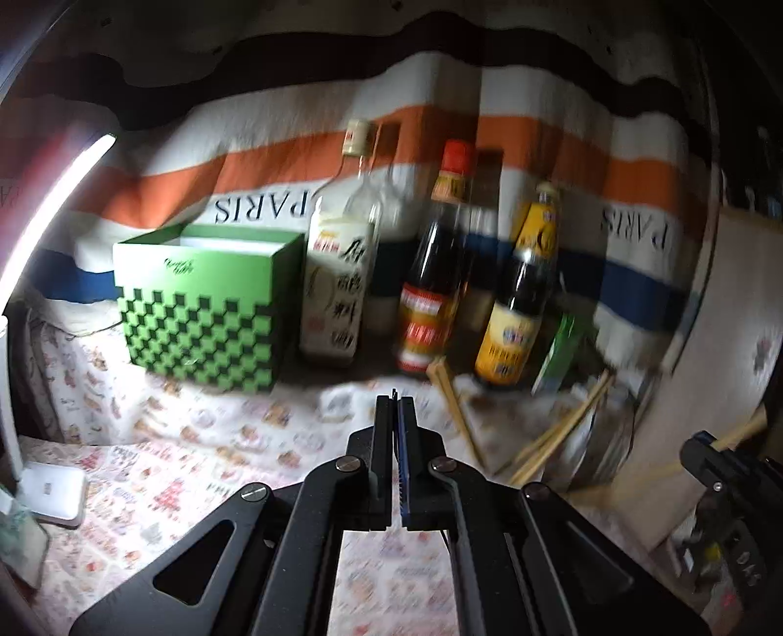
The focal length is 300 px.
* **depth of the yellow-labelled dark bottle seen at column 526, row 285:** 11.6 inches.
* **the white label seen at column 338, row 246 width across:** 2.3 inches.
